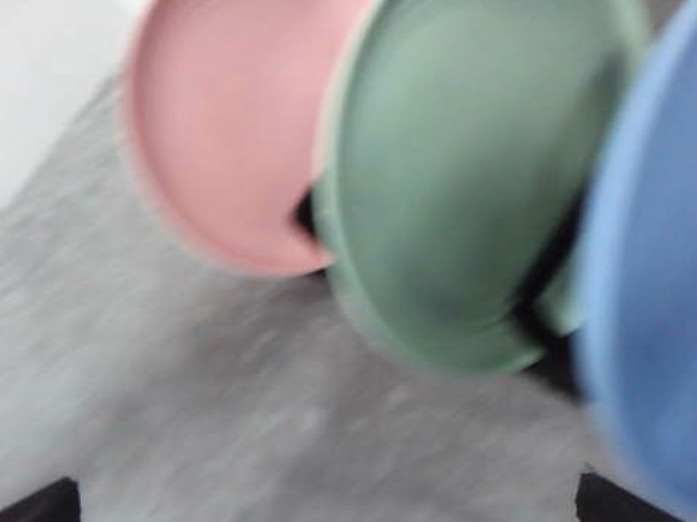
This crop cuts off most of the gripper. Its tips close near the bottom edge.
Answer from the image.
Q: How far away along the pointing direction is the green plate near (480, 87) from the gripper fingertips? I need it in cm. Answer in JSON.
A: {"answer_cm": 23.1}
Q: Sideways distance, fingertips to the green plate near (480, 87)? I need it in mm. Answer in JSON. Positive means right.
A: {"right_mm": 71}
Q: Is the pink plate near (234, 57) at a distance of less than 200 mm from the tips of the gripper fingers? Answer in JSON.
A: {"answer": false}
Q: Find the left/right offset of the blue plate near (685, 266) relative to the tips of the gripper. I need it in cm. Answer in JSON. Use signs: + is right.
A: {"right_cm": 12.4}
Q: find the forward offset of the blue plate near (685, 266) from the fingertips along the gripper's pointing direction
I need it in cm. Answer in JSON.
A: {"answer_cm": 12.4}
